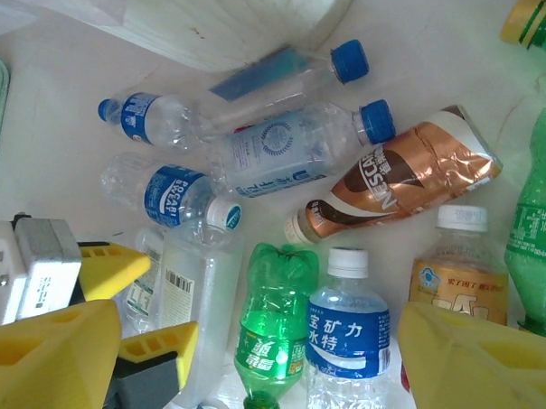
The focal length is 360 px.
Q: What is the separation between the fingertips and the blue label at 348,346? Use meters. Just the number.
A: 0.182
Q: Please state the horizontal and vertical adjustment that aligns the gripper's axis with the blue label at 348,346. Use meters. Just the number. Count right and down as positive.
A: (0.063, 0.135)
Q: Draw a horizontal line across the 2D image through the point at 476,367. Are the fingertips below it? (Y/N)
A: N.
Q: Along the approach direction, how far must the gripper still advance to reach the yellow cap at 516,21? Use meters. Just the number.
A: 0.182
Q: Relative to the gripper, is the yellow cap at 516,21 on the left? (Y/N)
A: N.
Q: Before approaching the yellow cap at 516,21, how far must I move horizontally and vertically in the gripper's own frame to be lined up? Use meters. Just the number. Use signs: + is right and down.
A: (0.163, -0.069)
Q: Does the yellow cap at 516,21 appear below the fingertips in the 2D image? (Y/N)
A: N.
